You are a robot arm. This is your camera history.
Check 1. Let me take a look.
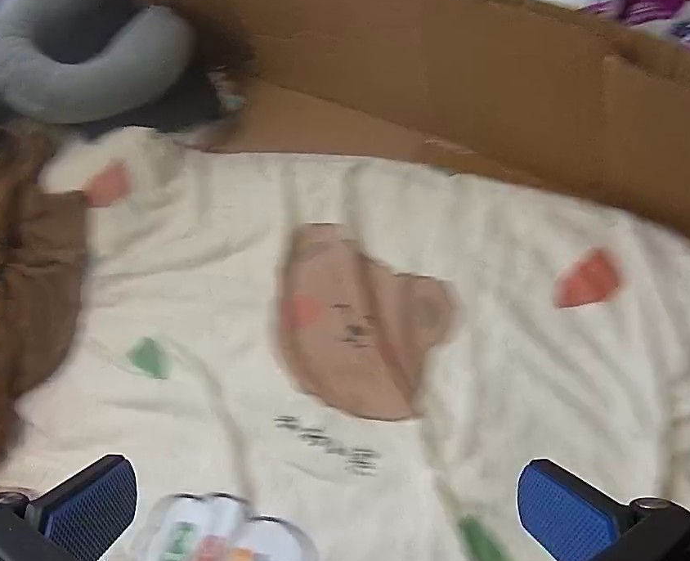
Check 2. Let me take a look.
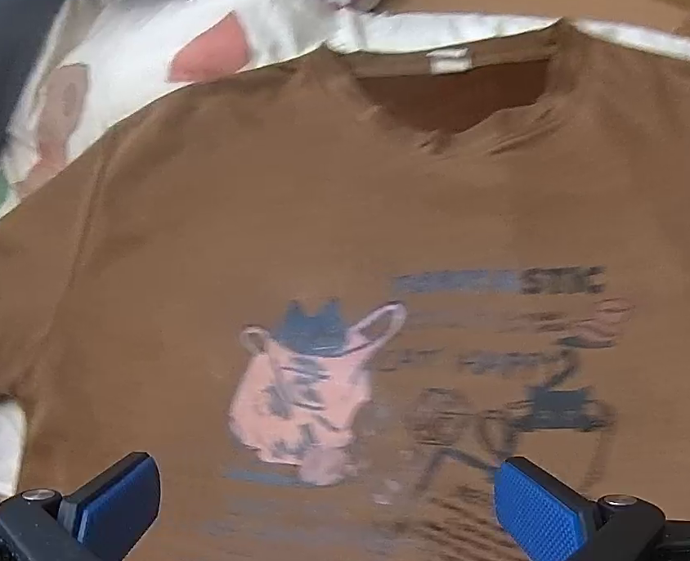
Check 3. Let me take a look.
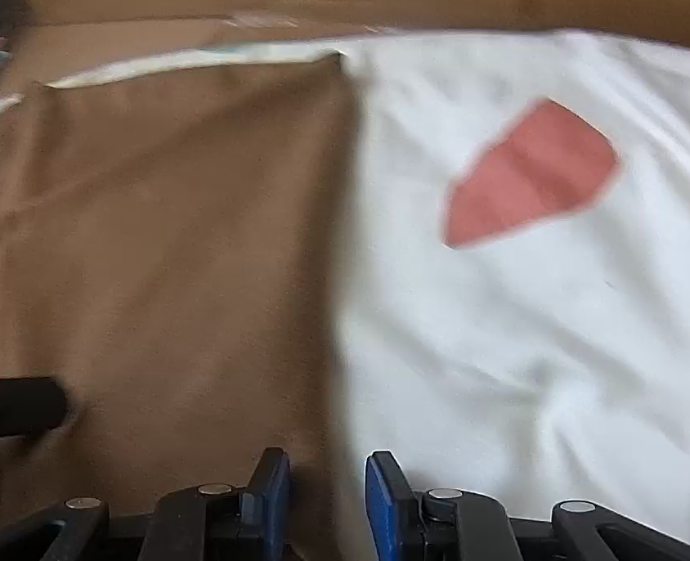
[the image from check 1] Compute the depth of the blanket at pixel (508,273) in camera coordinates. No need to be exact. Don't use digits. twenty-four inches
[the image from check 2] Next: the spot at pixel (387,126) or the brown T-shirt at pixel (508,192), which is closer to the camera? the brown T-shirt at pixel (508,192)
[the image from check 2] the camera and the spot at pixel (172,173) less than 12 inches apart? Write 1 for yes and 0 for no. 0
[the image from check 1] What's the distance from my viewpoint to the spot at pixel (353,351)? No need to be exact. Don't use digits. twenty-three inches
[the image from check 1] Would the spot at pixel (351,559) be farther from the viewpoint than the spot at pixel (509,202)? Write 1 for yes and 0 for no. 0
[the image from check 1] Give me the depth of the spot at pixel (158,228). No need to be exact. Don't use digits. twenty-eight inches
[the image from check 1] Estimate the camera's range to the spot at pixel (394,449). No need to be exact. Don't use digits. twenty-one inches
